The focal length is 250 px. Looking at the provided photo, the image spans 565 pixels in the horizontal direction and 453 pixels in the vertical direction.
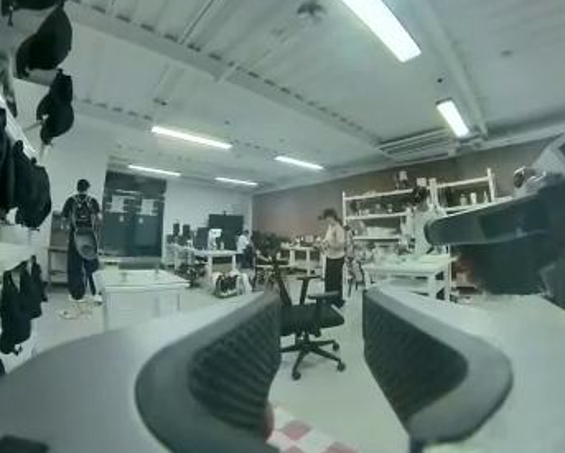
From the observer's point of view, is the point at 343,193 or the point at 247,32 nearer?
the point at 247,32

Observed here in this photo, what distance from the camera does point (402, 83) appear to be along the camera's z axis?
2.387m

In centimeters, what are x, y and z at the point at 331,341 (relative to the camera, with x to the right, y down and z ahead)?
(43.8, 110.5, 230.1)

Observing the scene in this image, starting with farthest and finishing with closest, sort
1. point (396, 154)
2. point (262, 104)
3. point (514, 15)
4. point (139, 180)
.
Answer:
point (139, 180) > point (396, 154) > point (262, 104) > point (514, 15)

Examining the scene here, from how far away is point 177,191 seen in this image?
492.4cm

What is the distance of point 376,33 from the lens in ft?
4.212

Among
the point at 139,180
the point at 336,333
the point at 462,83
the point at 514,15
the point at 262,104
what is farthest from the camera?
the point at 139,180

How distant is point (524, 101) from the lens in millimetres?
2244

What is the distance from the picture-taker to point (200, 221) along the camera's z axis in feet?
17.366

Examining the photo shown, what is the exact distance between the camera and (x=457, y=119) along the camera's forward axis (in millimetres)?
2415

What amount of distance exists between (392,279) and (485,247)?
2724mm

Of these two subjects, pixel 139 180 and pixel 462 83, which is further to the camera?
pixel 139 180

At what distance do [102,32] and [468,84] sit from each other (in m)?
3.643

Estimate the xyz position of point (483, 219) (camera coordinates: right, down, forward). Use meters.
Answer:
(0.163, 0.002, 0.167)

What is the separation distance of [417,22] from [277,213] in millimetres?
4357

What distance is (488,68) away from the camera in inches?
70.88

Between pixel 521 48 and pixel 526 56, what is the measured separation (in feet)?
0.650

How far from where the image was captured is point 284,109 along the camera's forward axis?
113.16 inches

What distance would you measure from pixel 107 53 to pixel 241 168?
3369 millimetres

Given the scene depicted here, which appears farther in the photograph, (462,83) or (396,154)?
(396,154)

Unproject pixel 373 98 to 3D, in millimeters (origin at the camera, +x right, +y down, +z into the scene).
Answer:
(1167, -1655, 2785)

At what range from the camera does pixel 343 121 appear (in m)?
3.490

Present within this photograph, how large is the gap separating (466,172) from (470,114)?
116.6cm
